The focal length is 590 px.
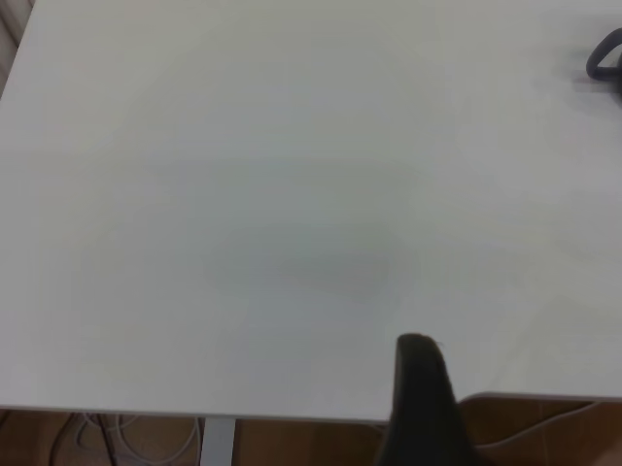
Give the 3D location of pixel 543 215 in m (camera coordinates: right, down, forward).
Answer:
(0.196, -0.022, 0.520)

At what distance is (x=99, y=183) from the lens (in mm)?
535

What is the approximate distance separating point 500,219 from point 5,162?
44.6 centimetres

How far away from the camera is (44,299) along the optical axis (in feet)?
1.595

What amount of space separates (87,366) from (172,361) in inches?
2.53

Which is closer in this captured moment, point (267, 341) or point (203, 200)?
point (267, 341)

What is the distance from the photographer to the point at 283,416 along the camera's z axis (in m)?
0.441

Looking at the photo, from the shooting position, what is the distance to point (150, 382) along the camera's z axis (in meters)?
0.454

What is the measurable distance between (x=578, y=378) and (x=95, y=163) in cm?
44.5

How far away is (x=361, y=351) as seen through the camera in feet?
1.524

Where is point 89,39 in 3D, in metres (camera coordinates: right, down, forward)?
(-0.232, -0.205, 0.612)

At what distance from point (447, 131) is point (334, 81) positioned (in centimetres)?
12.2

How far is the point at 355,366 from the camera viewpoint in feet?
1.507

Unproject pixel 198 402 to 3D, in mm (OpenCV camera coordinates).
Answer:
(-89, 122, 447)

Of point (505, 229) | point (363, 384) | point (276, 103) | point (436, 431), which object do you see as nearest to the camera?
point (436, 431)

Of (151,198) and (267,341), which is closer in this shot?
(267,341)

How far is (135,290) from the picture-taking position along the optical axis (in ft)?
1.603

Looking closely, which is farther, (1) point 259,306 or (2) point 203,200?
(2) point 203,200

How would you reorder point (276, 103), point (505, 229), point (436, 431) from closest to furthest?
1. point (436, 431)
2. point (505, 229)
3. point (276, 103)

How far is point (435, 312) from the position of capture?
0.479m

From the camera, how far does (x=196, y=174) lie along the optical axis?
540 mm

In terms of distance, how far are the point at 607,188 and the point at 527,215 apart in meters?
0.079

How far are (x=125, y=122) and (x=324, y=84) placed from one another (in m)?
0.193
